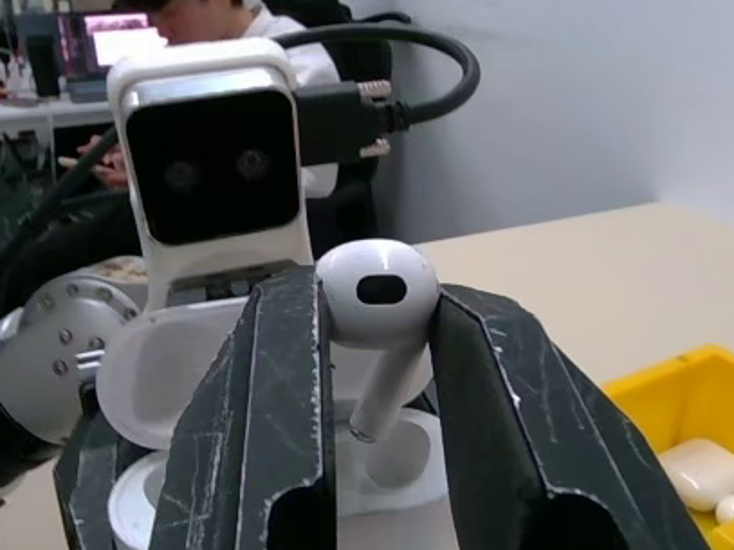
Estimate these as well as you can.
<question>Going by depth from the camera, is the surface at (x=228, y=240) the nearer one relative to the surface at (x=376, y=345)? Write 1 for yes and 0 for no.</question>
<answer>0</answer>
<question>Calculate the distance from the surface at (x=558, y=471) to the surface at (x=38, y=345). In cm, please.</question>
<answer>23.4 cm</answer>
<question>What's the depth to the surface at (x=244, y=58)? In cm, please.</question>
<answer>16.0 cm</answer>
